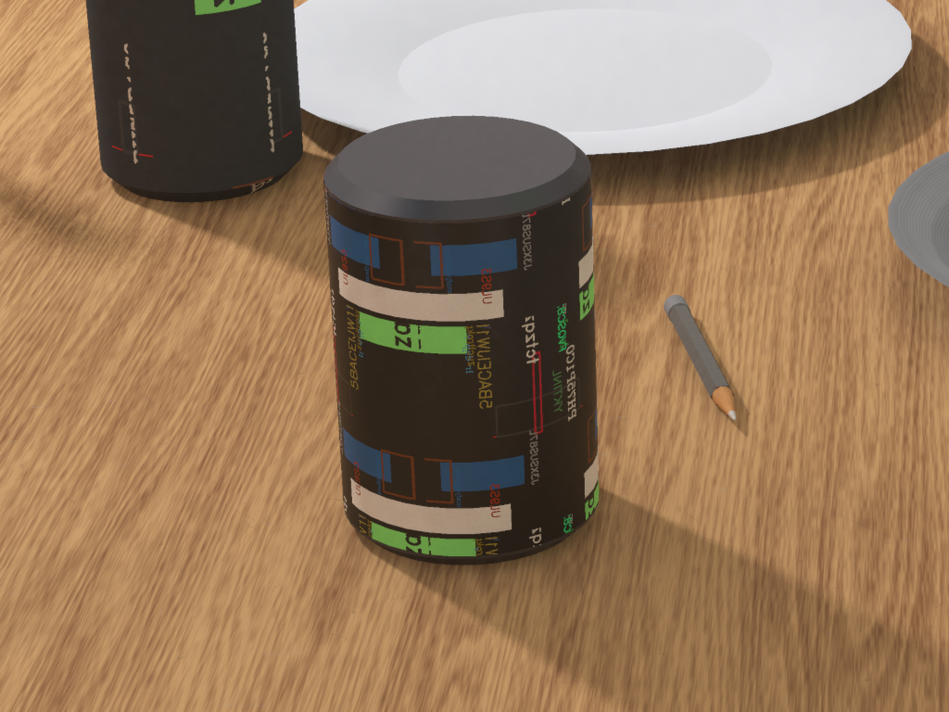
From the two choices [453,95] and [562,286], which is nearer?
[562,286]

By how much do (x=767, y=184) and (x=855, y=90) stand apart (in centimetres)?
6.9

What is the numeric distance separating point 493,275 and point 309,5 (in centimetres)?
48.0

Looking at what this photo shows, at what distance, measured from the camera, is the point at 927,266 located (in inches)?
40.07

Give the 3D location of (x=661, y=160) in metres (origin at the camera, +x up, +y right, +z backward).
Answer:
(0.072, 0.069, -1.179)

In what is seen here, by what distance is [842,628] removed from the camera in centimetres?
85.5

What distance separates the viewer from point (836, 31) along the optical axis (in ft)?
4.169

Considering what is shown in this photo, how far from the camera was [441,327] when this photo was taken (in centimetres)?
86.1

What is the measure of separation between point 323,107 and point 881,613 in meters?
0.414

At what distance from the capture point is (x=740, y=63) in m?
1.263

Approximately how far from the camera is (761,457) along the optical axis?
951mm

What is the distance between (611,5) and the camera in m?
1.334

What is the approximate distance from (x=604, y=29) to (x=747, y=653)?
51.0 centimetres

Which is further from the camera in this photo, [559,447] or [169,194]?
[169,194]

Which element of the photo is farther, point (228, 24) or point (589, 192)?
point (228, 24)

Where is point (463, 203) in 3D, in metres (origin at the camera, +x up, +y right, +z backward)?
(0.041, -0.003, -0.850)

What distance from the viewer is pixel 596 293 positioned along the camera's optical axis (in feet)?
3.506

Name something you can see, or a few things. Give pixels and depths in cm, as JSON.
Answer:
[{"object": "plate", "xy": [597, 64], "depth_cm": 126.8}, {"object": "can", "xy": [464, 337], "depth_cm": 86.2}]
